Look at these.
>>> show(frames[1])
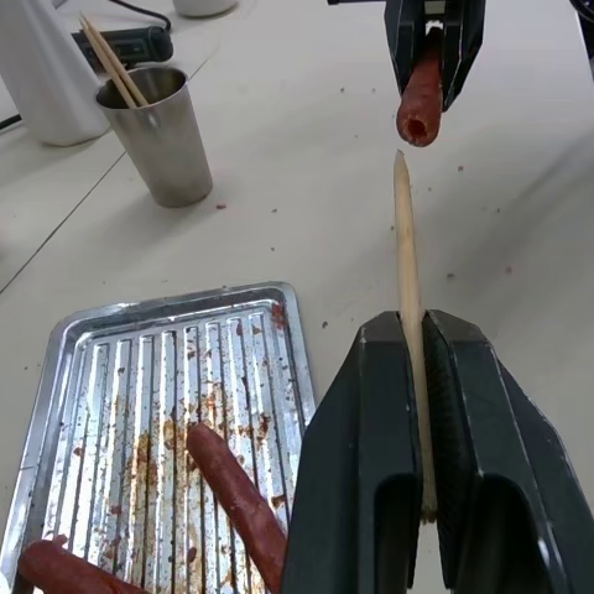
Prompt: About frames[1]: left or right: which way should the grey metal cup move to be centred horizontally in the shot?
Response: right

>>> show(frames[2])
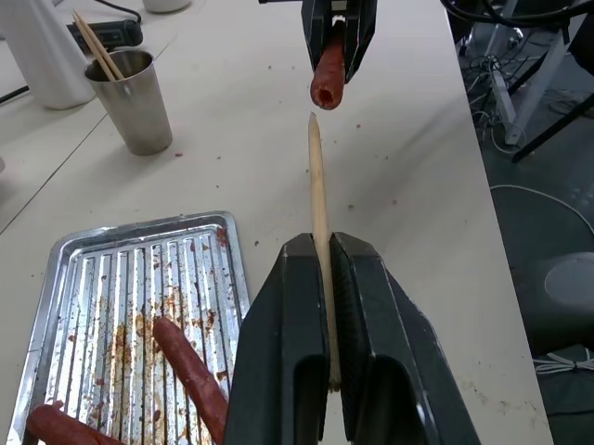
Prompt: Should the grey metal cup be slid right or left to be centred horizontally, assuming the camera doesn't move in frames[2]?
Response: right

